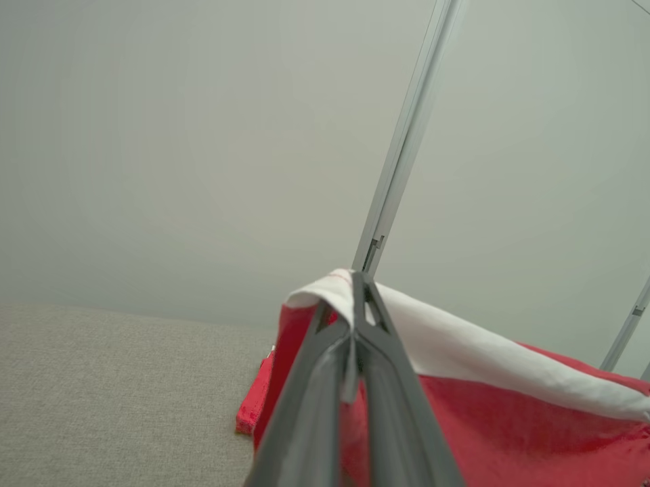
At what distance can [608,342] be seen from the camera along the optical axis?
32.68 inches

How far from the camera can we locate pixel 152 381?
335 millimetres

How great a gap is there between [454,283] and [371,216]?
0.862 feet

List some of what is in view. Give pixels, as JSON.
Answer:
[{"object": "garment", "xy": [506, 419]}]

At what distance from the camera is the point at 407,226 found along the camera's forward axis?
0.691m

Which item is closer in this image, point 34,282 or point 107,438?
point 107,438

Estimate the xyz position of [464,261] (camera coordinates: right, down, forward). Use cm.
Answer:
(32.1, 4.0, 73.1)

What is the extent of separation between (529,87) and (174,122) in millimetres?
704

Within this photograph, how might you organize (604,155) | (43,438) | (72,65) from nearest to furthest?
1. (43,438)
2. (72,65)
3. (604,155)

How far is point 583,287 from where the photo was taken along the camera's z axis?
30.57 inches

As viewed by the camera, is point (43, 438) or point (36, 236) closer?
point (43, 438)

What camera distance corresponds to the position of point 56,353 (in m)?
0.349

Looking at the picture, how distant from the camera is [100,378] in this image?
1.060 feet

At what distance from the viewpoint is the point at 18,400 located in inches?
10.94

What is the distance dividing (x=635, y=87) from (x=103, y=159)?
1.122 m

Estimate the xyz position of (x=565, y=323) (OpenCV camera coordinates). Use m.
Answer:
(0.633, 0.210, 0.796)

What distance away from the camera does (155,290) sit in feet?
2.228

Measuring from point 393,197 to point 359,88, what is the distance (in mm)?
218
